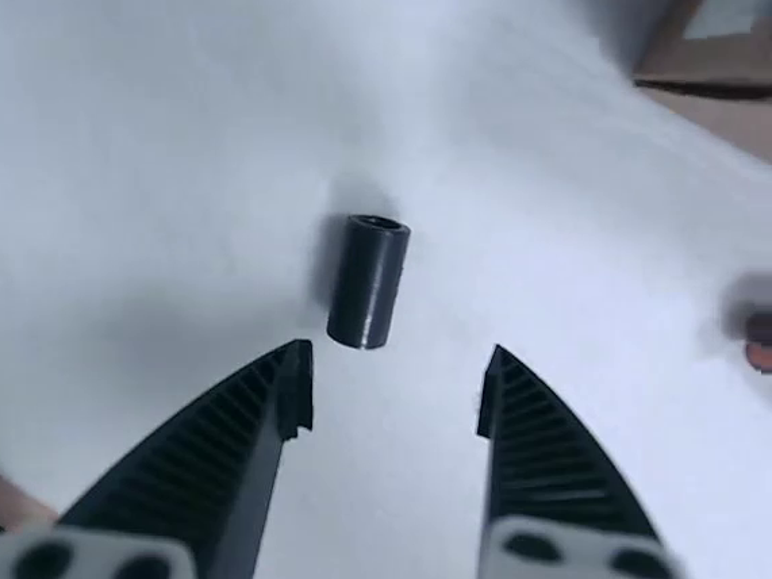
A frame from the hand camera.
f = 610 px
the short black cylindrical sleeve near column 368, row 282 length estimate: 4 centimetres
distance from camera to the short black cylindrical sleeve near column 368, row 282: 16 centimetres
